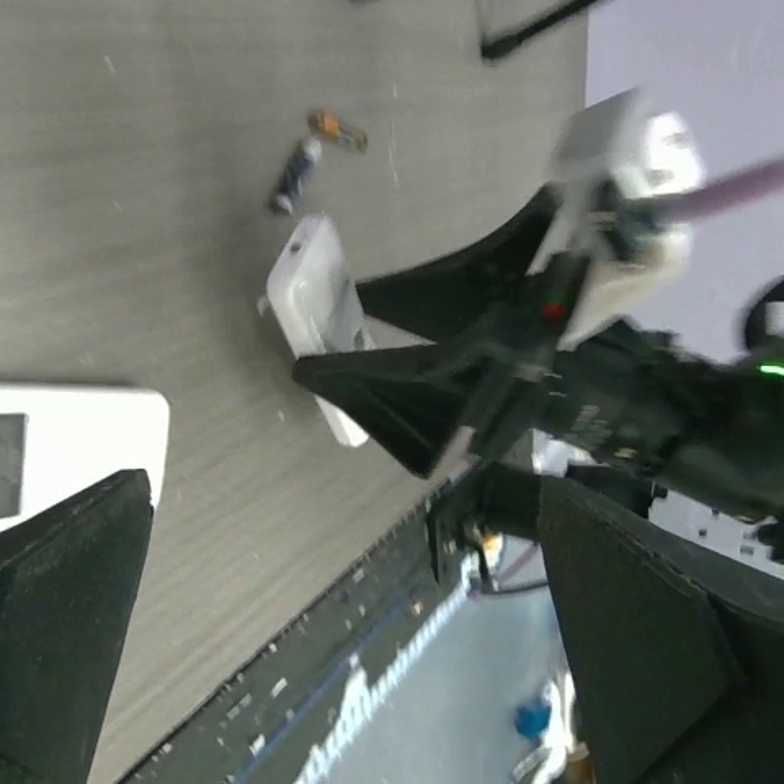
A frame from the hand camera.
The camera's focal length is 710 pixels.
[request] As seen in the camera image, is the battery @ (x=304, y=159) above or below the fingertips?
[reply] In the camera image, the battery @ (x=304, y=159) is above the fingertips.
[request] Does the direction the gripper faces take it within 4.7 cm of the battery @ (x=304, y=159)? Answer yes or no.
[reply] no
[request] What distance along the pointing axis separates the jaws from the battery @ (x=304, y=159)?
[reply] The forward offset of the battery @ (x=304, y=159) from the gripper's fingertips along the tool axis is 24.2 cm.
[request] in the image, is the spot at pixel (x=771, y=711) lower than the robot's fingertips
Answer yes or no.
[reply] Yes.
